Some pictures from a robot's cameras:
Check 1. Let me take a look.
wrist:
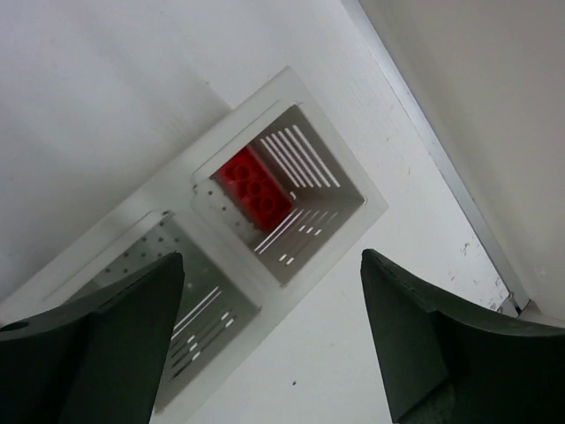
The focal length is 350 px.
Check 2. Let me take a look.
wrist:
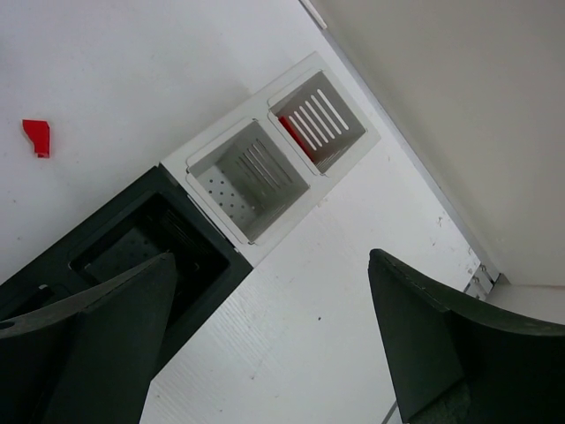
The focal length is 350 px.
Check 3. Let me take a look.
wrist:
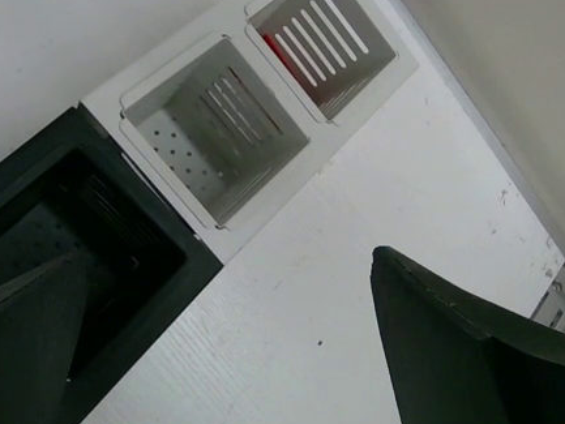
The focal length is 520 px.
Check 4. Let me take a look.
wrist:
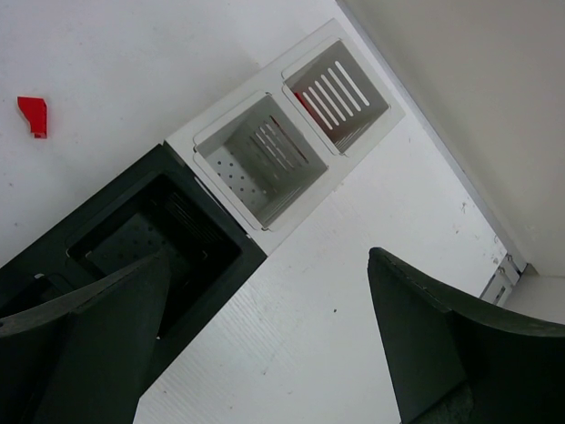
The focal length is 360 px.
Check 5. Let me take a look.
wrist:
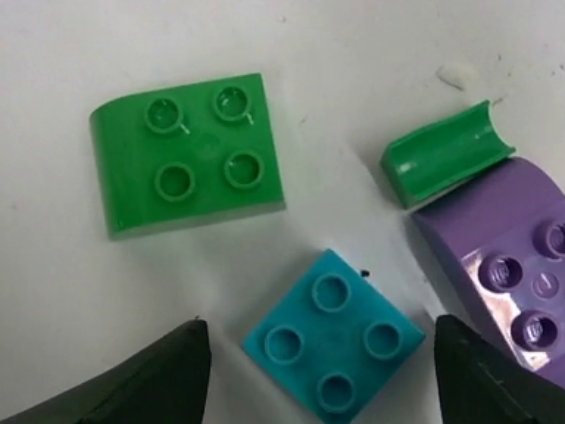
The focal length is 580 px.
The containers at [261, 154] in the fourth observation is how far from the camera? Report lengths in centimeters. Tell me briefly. It's 34.7cm away.
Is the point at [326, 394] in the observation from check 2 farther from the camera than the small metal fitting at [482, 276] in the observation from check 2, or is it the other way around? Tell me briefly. It would be the small metal fitting at [482, 276] in the observation from check 2.
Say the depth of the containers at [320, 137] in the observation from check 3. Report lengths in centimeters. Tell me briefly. I'd say 29.4cm.
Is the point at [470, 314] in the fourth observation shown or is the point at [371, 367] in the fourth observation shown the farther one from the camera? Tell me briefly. Looks like the point at [371, 367] in the fourth observation shown.
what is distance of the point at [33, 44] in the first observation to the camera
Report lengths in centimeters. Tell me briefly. It's 25.3cm away.
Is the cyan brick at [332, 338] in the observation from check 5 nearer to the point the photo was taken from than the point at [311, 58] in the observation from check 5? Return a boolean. true
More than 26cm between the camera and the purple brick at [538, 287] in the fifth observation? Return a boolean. false
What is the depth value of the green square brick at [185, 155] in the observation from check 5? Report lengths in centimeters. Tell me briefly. Close to 14.1cm.
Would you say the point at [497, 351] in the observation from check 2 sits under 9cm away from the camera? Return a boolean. true
